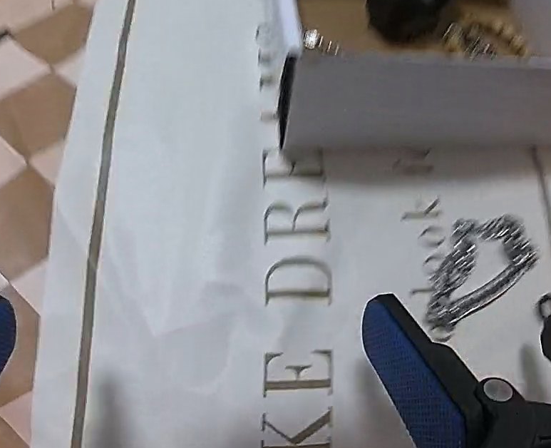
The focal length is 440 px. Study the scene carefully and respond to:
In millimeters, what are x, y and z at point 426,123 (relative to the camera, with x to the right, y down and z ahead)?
(68, -41, 181)

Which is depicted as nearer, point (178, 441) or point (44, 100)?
point (178, 441)

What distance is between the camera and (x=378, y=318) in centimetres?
11.4

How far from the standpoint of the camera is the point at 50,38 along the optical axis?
0.214 meters

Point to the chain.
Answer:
(480, 265)

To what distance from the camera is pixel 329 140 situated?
19.0 cm

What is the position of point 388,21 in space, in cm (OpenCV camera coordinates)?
(6.4, -10.4, 21.2)

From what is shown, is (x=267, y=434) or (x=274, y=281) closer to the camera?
(x=267, y=434)

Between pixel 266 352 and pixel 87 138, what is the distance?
0.130 metres

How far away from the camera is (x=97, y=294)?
171 mm

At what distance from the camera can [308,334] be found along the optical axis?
174mm

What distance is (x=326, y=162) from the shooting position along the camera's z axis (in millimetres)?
199

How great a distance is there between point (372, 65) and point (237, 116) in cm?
8.3

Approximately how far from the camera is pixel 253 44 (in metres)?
0.220

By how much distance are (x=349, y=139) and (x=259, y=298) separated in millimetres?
79

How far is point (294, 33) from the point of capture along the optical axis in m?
0.135

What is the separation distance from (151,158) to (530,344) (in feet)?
0.660
